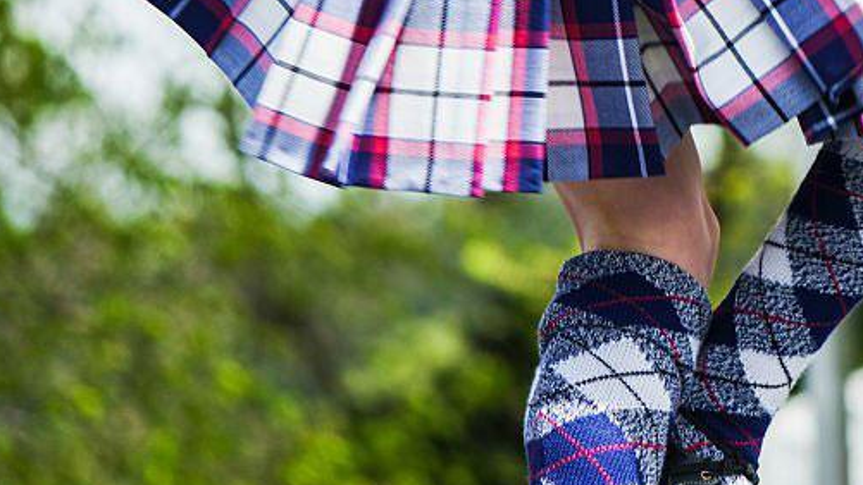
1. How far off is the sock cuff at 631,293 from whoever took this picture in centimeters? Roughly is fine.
176 cm
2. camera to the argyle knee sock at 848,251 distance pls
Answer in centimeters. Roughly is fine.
176 cm
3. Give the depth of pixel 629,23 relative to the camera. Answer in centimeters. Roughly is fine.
167 cm
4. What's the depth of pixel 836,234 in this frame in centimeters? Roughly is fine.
176 cm
